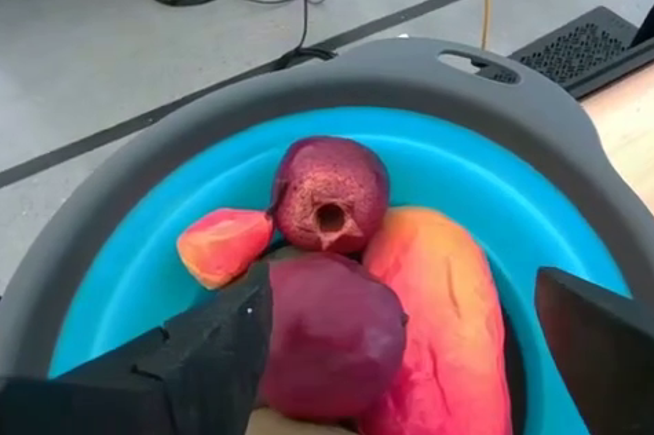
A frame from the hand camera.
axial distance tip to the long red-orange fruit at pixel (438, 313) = 29 millimetres
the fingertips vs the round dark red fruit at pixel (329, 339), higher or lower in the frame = higher
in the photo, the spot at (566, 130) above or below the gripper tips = above
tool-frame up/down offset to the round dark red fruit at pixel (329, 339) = 17 millimetres down
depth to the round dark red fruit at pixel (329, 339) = 116 millimetres
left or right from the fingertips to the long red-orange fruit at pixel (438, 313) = right
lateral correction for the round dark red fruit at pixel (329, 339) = left
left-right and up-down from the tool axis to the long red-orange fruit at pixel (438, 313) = 15 millimetres right / 28 millimetres down
